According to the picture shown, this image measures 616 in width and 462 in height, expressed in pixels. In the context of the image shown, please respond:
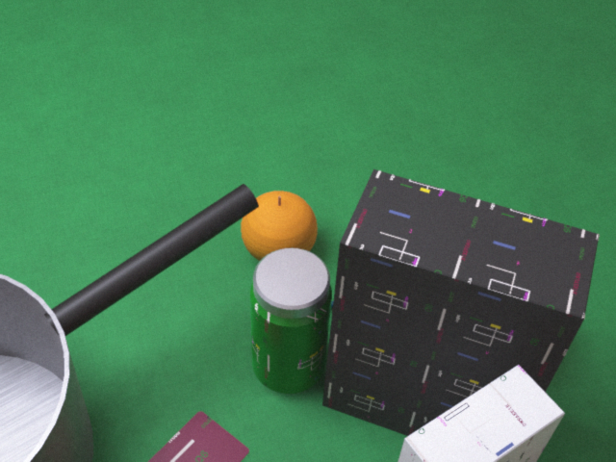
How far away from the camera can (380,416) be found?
2.031 feet

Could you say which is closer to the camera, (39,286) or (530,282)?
(530,282)

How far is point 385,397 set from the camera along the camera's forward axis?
1.958 ft

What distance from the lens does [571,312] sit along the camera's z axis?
0.457 m

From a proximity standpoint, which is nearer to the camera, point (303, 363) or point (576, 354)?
point (303, 363)

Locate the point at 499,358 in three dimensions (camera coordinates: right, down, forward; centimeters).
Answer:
(12.3, 8.2, 51.1)

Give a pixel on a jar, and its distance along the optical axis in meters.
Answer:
[290, 320], 0.567 meters

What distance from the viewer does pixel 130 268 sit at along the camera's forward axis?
568 millimetres

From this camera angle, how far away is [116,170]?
806mm

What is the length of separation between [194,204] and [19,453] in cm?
28.6

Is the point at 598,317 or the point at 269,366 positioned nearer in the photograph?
the point at 269,366

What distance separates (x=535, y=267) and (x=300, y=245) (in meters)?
0.263

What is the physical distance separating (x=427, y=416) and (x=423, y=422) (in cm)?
1.0

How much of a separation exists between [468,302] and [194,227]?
21.1 cm

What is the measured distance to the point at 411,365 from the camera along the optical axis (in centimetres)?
55.3

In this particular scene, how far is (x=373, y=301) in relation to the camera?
0.516 meters

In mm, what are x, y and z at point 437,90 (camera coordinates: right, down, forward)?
(148, -161, 909)

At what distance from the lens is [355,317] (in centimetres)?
53.5
